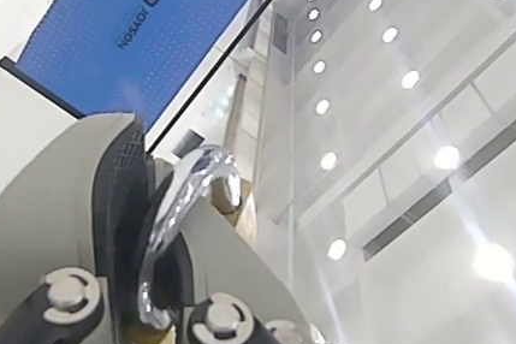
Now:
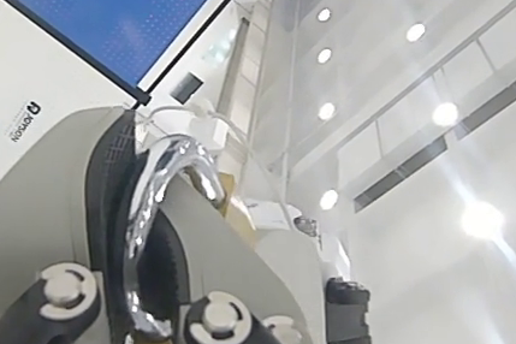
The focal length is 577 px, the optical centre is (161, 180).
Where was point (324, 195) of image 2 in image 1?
[332, 245]
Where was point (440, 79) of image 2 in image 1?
[439, 124]
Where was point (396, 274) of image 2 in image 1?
[411, 323]
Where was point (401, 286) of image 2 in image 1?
[417, 334]
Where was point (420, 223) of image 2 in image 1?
[431, 268]
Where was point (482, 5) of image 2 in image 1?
[473, 49]
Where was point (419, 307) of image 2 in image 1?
out of view
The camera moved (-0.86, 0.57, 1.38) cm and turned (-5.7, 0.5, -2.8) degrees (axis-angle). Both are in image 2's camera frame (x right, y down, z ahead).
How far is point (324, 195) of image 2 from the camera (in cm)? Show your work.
Same point in image 1: (332, 245)
Lens distortion: small
Without the rotation = (332, 245) rotated by (5.7, -0.5, 2.8) degrees = (323, 195)
Disparity in x = 323 − 324 = -1 px, too small to triangulate
Depth ≈ 1117.5 cm
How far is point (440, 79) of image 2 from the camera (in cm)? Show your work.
Same point in image 1: (439, 124)
Lens distortion: small
Without the rotation = (439, 124) rotated by (5.7, -0.5, 2.8) degrees = (440, 79)
Disparity in x = 440 − 440 = 0 px, too small to triangulate
Depth ≈ 1019.8 cm
